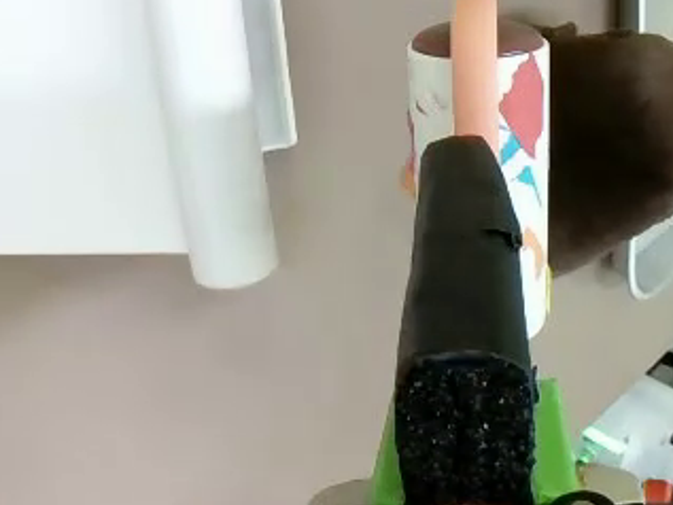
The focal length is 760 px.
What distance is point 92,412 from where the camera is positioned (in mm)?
306

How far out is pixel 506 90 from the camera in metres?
0.20

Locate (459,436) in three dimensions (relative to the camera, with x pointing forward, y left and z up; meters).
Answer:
(0.107, -0.017, -0.027)

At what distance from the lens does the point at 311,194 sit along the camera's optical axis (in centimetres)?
35.7

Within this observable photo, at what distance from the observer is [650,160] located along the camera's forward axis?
1.204 ft

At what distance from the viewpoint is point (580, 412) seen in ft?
2.12

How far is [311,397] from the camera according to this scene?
396 mm

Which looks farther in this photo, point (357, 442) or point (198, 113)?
point (357, 442)

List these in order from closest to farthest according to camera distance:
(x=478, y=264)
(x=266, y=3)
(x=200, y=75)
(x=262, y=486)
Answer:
(x=478, y=264) → (x=200, y=75) → (x=266, y=3) → (x=262, y=486)

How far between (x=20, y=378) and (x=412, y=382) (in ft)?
0.72

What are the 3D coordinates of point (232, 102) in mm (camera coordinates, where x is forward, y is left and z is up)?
(202, 28, 40)

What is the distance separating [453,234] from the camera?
0.14 meters

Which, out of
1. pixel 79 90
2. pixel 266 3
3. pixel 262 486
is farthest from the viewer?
pixel 262 486

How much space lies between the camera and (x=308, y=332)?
14.99 inches

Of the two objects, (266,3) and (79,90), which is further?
(266,3)

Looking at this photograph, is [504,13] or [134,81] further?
[504,13]

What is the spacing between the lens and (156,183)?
0.23 m

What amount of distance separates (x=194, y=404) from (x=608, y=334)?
0.42 m

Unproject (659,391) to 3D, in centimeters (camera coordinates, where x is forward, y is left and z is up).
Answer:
(90.6, -40.8, -18.1)

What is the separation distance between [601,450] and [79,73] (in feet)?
2.77

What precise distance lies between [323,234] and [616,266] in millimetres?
330

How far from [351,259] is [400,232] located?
0.117ft

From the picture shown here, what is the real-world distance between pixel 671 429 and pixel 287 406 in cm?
65.1
